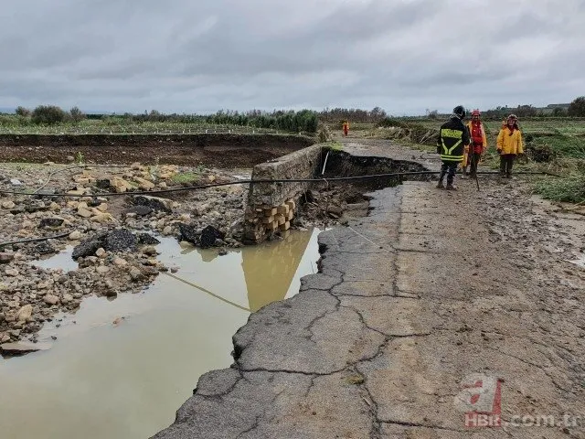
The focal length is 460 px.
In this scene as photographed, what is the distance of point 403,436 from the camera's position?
95.7 inches

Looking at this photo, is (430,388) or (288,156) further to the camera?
(288,156)

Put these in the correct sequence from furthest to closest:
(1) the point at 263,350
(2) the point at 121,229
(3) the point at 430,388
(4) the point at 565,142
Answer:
(4) the point at 565,142, (2) the point at 121,229, (1) the point at 263,350, (3) the point at 430,388

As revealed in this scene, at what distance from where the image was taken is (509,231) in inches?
248

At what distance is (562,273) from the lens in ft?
15.5

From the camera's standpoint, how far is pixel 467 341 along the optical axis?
3391mm

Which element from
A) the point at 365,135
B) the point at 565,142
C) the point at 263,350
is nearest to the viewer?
the point at 263,350

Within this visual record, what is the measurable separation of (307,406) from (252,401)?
0.34 meters

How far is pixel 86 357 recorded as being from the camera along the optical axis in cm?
424

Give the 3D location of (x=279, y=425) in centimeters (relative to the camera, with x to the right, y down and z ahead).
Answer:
(-7, 114, 254)

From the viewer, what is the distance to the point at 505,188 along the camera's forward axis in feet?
31.0

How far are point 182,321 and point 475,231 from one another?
4057 mm

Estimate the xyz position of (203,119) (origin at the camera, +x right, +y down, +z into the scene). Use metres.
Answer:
(-6.69, -7.51, 34.41)

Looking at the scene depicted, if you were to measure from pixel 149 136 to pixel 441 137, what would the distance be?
1643 cm

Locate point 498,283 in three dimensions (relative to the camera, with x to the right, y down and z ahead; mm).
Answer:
(2017, 622, 4488)

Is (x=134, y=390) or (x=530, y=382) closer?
(x=530, y=382)

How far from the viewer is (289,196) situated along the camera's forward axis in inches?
342

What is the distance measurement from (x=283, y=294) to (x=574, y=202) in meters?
5.59

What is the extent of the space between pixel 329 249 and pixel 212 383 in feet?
10.1

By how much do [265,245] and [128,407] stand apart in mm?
4519

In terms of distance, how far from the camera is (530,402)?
2678 millimetres

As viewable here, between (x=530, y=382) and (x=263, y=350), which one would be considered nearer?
(x=530, y=382)

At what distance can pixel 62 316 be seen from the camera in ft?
16.4
